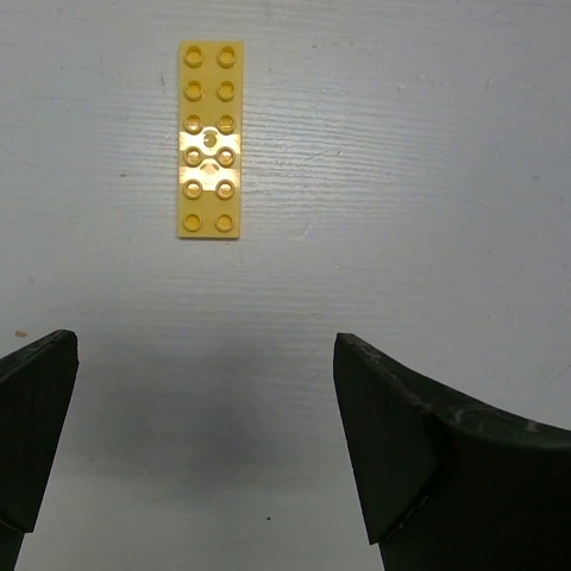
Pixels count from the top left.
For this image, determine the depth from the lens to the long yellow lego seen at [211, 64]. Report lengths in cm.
22.7 centimetres or so.
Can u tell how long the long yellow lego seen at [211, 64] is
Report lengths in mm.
Estimated 95 millimetres.
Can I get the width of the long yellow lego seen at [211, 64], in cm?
Just about 3.0 centimetres.
